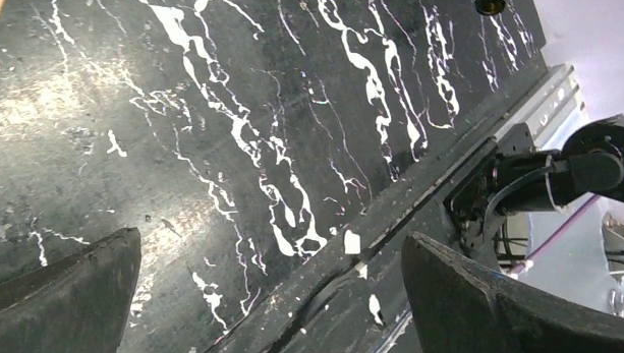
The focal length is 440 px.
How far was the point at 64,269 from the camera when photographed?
0.099m

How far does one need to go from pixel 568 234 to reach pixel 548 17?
30.5cm

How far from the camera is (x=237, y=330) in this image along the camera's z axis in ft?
0.912

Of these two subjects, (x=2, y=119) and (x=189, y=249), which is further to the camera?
(x=189, y=249)

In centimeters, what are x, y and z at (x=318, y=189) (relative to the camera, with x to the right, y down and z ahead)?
(0.4, 1.0, 33.0)

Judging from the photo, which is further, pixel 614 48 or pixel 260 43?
pixel 614 48

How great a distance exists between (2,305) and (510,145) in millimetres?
532

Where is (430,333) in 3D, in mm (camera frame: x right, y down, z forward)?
(33, 44, 125)

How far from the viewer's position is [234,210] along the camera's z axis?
28.0cm

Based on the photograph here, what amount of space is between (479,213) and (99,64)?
37.3 centimetres

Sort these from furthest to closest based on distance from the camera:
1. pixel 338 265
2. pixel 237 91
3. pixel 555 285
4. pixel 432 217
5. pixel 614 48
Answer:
pixel 614 48 → pixel 555 285 → pixel 432 217 → pixel 338 265 → pixel 237 91

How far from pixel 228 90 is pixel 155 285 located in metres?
0.131

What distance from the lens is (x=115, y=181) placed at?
0.232 m

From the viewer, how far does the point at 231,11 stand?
29.3cm

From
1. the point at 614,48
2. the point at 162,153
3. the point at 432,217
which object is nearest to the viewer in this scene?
the point at 162,153

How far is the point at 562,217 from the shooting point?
0.615m

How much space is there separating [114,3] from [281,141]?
0.135 m

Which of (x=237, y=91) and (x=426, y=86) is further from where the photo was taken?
(x=426, y=86)

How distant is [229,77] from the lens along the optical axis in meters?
0.287

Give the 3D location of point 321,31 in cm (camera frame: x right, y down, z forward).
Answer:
(0.6, -11.3, 34.8)

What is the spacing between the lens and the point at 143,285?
0.236m

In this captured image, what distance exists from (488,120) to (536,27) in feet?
0.672

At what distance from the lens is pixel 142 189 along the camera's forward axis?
241mm
